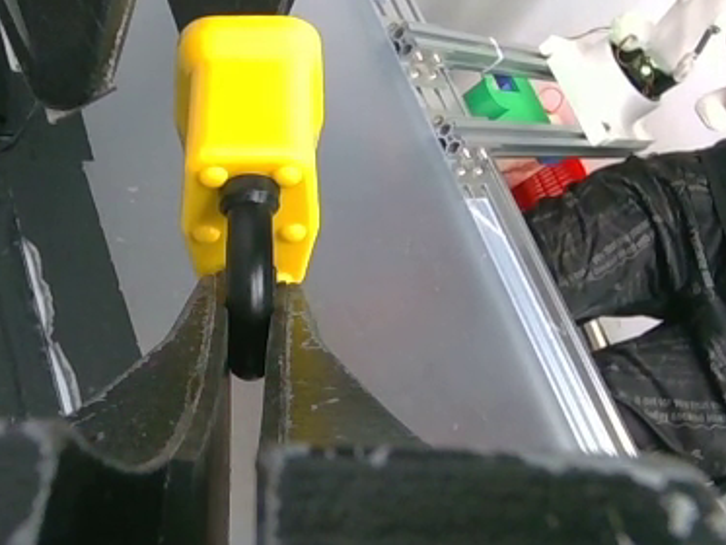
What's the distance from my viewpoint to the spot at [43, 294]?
41.9 centimetres.

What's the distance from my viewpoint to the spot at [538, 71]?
94.9 centimetres.

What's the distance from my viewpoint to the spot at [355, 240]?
61.4 centimetres.

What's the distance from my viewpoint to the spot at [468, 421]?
61.1 centimetres.

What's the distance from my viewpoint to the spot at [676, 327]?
89.6 centimetres.

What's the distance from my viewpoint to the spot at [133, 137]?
50.9 centimetres.

